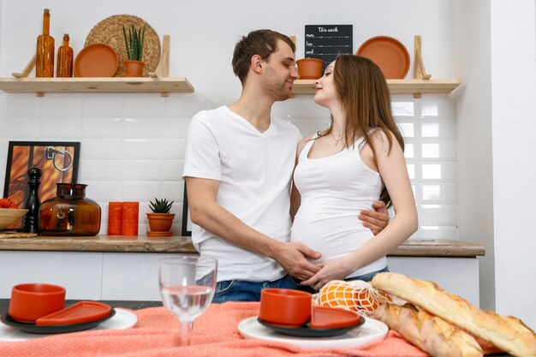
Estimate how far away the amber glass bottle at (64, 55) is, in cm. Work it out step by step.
Edge pixels: (66, 33), (64, 77)
Physical size: about 23.8 cm
Apparent size = sqrt((66 - 64)^2 + (77 - 33)^2) = 44 px
Focal length: about 500 px
Depth = focal length * physical size / apparent size = 500 * 23.8 / 44 = 270.5 cm
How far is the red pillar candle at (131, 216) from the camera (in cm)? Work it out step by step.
Edge pixels: (131, 201), (129, 236)
Physical size: about 18.3 cm
Apparent size = sqrt((131 - 129)^2 + (236 - 201)^2) = 35 px
Depth = focal length * physical size / apparent size = 500 * 18.3 / 35 = 261.4 cm
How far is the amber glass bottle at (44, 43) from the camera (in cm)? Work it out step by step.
Edge pixels: (47, 8), (44, 77)
Physical size: about 36.9 cm
Apparent size = sqrt((47 - 44)^2 + (77 - 8)^2) = 69 px
Depth = focal length * physical size / apparent size = 500 * 36.9 / 69 = 267.4 cm
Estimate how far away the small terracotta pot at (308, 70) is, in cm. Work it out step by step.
Edge pixels: (297, 68), (323, 68)
Physical size: about 13.2 cm
Apparent size = 323 - 297 = 26 px
Depth = focal length * physical size / apparent size = 500 * 13.2 / 26 = 253.8 cm
